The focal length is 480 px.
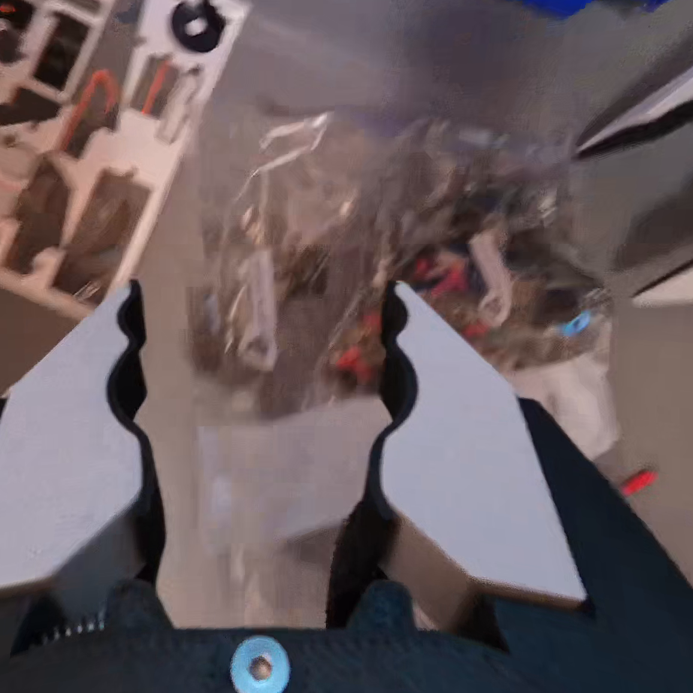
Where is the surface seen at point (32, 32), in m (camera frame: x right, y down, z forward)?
(-0.131, -0.131, 0.178)

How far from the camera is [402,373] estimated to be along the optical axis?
10.2 cm

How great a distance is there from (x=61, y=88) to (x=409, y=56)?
15.1cm

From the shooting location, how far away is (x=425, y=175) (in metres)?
0.213

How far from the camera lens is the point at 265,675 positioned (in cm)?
5.2

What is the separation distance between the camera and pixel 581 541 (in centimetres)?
7.3

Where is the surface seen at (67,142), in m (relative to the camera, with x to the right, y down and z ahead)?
(-0.118, -0.086, 0.182)

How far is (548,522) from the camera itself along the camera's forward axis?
0.075 meters

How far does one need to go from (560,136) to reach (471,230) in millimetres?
72

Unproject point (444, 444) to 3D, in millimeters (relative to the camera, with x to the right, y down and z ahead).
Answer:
(15, 16, 85)

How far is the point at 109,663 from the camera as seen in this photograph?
47mm

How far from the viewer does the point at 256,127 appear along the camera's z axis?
0.202 meters

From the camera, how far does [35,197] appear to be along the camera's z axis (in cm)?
18.0

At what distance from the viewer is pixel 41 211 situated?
181mm
